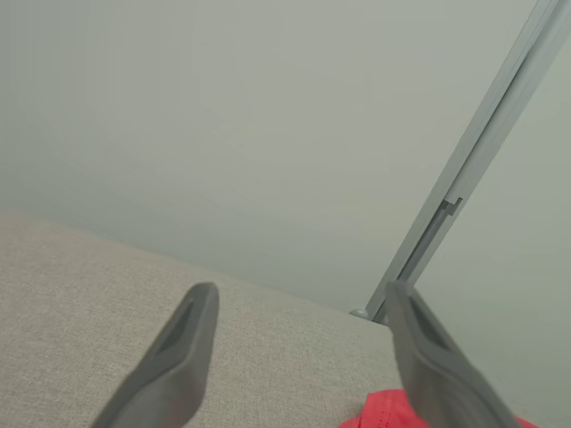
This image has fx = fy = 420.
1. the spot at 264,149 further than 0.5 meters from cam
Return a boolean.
True
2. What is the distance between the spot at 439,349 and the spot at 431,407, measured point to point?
Roughly 0.011 meters in a straight line.
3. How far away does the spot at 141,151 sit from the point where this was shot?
Maybe 0.637 meters.
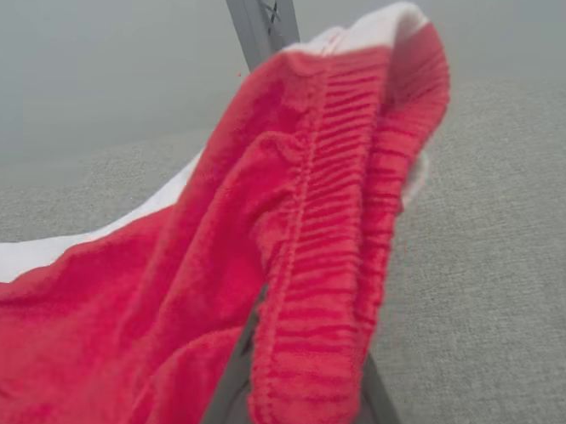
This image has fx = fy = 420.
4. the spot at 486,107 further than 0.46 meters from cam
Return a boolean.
False
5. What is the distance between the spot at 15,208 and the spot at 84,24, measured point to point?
Roughly 0.312 meters in a straight line.
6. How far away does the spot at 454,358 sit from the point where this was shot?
Maybe 0.134 meters.
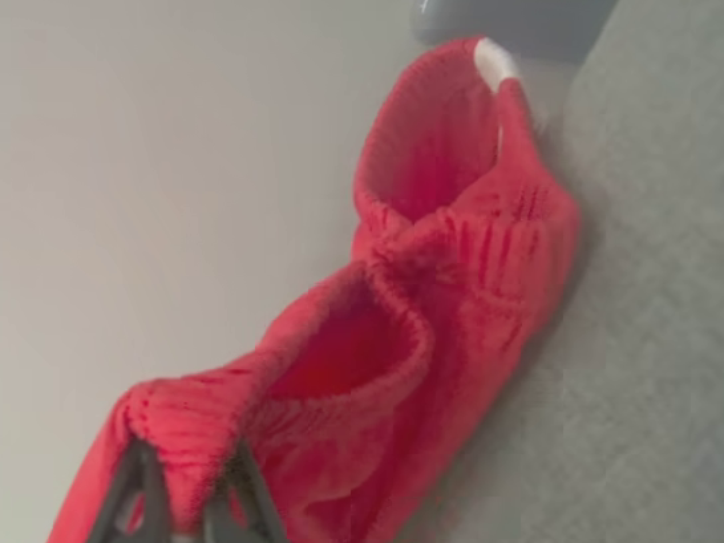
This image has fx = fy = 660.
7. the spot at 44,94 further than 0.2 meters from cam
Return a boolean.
True
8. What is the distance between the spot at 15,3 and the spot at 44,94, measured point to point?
Roughly 0.042 meters in a straight line.
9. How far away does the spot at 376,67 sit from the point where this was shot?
Maybe 0.385 meters.
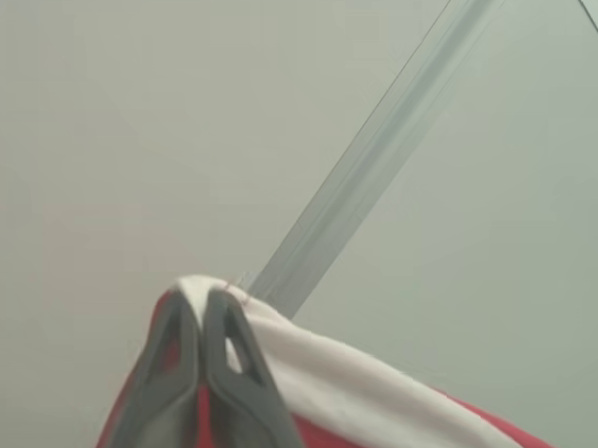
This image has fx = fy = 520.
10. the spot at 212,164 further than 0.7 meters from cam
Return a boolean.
False
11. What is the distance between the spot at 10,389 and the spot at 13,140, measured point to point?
Roughly 0.225 meters in a straight line.
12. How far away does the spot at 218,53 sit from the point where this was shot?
Maybe 0.443 meters.
